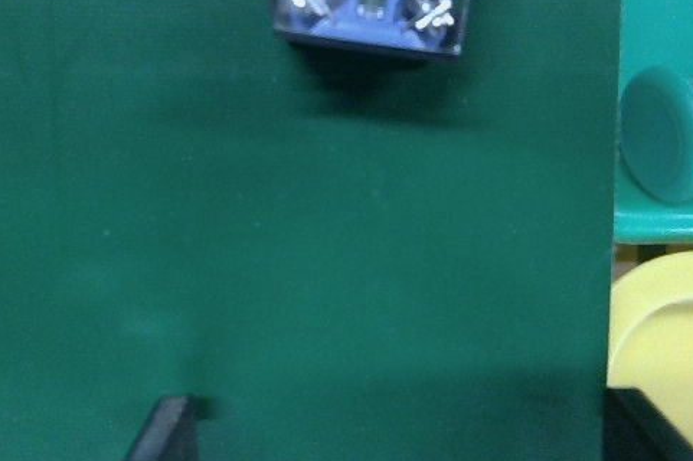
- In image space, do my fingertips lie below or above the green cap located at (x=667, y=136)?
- below
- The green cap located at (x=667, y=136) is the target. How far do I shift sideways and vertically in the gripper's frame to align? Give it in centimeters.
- 7.6 cm right, then 6.3 cm up
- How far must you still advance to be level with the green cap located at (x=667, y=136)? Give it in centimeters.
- 3.1 cm
